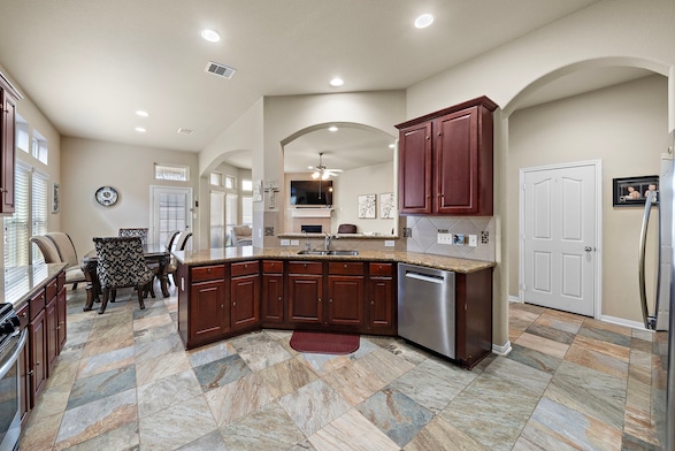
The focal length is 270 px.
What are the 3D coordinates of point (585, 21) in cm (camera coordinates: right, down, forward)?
(194, -161, 217)

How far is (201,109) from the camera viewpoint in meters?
4.11

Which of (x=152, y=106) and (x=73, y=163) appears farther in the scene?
(x=73, y=163)

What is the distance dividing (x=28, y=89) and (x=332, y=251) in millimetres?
4444

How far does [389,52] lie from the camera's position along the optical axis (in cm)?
266

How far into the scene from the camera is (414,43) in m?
2.52

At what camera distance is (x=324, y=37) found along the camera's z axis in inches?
95.9

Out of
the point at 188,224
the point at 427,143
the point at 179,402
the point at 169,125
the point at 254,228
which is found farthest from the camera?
the point at 188,224

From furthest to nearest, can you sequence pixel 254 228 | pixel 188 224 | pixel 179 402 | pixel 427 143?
pixel 188 224, pixel 254 228, pixel 427 143, pixel 179 402

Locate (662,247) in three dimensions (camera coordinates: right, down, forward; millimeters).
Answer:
(1617, 108, 1422)

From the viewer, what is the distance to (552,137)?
152 inches

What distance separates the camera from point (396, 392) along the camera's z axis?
211cm

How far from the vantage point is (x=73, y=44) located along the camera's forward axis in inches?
95.2

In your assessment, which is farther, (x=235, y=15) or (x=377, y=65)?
(x=377, y=65)

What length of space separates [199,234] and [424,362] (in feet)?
20.2

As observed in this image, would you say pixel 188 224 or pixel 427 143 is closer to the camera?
pixel 427 143

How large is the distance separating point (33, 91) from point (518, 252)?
7.10 m

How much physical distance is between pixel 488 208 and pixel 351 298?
1.63m

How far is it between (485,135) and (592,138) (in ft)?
7.11

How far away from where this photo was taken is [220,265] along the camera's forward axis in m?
2.76

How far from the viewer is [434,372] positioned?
2.39m

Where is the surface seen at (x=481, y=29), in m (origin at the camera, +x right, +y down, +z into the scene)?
(1.24, -1.71, 2.36)

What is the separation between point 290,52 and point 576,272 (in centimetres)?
448
